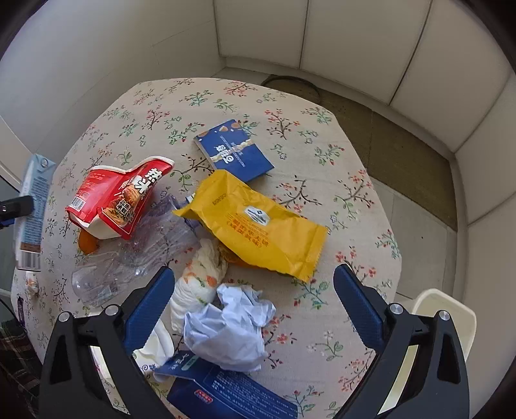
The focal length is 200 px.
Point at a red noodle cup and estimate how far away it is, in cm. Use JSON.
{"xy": [119, 197], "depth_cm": 14.4}
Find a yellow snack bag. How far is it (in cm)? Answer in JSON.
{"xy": [258, 222], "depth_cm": 18.2}
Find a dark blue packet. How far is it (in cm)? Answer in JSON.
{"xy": [232, 151], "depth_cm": 21.9}
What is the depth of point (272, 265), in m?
0.158
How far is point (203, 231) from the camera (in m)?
0.187
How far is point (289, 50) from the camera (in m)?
0.604
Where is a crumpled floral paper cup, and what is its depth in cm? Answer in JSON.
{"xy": [197, 284], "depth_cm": 15.9}
